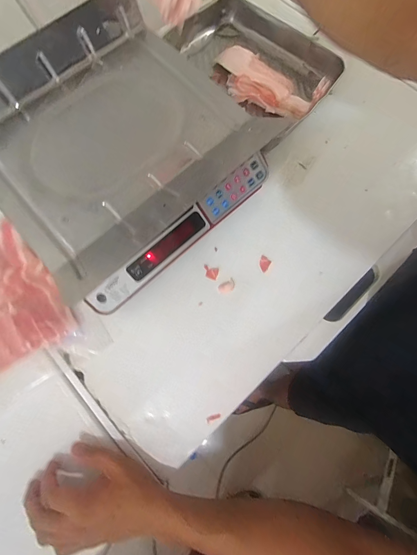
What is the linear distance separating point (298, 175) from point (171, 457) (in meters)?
0.50

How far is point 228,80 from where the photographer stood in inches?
21.31

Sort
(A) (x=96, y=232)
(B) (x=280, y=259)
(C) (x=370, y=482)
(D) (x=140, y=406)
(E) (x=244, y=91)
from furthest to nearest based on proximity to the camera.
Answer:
1. (C) (x=370, y=482)
2. (E) (x=244, y=91)
3. (B) (x=280, y=259)
4. (D) (x=140, y=406)
5. (A) (x=96, y=232)

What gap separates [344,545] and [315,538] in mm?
30

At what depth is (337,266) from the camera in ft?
1.49

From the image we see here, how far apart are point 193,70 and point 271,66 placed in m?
0.22

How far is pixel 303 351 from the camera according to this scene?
1.425ft

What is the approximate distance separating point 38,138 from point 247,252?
1.145ft

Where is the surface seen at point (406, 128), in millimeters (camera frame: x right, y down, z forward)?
(378, -285, 520)

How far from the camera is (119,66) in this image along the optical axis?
42.9cm

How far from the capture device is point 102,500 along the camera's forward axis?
334 mm

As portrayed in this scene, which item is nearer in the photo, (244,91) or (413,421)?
(413,421)

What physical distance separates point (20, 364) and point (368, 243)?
1.899 ft

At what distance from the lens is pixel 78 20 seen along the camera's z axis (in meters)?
0.40

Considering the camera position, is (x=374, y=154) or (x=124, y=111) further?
(x=374, y=154)

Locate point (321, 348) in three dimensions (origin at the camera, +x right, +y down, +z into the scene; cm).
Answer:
(17.6, 11.1, 43.3)

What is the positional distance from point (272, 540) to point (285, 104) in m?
0.66

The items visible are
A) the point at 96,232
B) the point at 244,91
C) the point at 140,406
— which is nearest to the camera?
the point at 96,232

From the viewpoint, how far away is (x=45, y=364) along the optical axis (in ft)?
1.35

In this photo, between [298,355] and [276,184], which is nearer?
[298,355]

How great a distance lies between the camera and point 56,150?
1.272 ft

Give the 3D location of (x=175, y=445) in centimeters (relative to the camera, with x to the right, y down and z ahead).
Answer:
(-4.6, 23.7, 39.6)

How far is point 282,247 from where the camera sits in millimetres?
461
